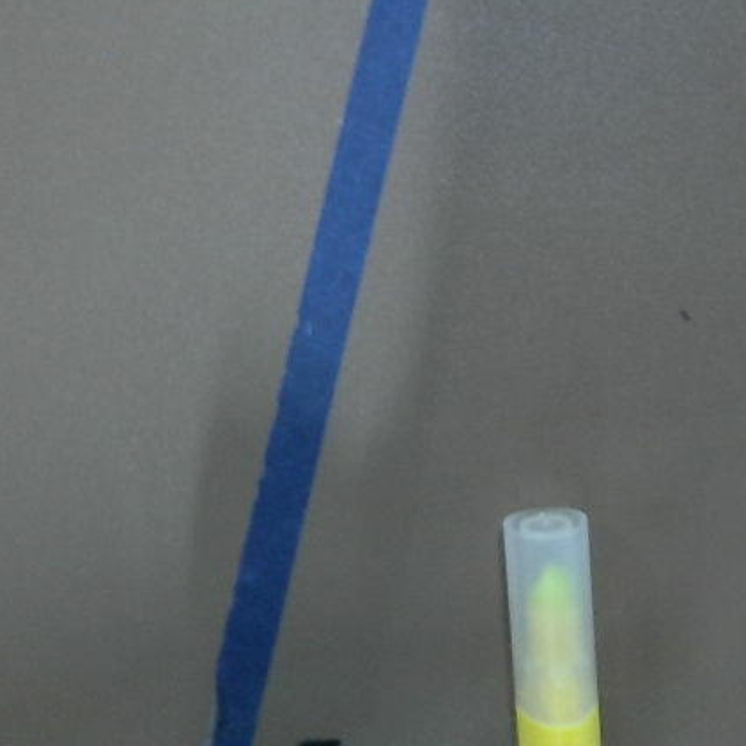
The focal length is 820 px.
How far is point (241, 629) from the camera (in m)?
0.159
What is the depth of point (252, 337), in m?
0.155
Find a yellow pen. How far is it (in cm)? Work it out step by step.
Pixel: (548, 541)
Edge pixels: (511, 630), (592, 625)
Span in pixels = √((592 - 511)² + (630 - 625)²) = 81 px
Real span ≈ 1.6 cm
Depth = focal length · real span / span in pixels = 820 · 1.6 / 81 = 16.2 cm
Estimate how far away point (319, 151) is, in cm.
15.3
